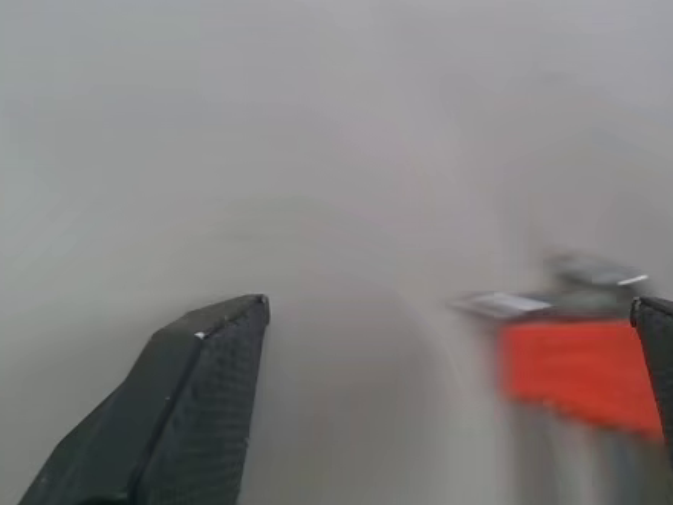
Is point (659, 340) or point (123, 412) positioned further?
point (659, 340)

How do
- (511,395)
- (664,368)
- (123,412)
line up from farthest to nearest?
(511,395) → (664,368) → (123,412)

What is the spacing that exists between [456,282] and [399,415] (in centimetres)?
3.0

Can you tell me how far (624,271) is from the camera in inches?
5.39

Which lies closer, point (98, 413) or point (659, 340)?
point (98, 413)

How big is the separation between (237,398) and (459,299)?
5.1cm

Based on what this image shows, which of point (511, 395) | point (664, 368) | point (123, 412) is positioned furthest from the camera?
point (511, 395)

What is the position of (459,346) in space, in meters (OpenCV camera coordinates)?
(0.024, 0.018, 0.113)

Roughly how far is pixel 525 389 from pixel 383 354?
0.099ft

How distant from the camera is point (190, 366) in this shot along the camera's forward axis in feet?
0.232

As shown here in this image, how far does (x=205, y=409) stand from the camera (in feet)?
0.239

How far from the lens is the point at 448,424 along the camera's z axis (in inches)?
4.16

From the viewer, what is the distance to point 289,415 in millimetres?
96

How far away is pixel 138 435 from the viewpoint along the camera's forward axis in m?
0.062

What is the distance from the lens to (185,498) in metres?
0.067

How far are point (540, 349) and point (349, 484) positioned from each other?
4.8 centimetres

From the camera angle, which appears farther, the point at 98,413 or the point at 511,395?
the point at 511,395

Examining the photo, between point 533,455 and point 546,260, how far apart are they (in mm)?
43

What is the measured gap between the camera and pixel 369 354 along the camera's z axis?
0.106m

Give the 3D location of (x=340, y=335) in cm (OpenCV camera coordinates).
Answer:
(0.1, 1.5, 10.6)

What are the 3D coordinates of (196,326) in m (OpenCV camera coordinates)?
(-0.018, 0.010, 0.080)

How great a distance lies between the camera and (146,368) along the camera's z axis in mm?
71

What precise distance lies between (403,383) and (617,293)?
60 millimetres
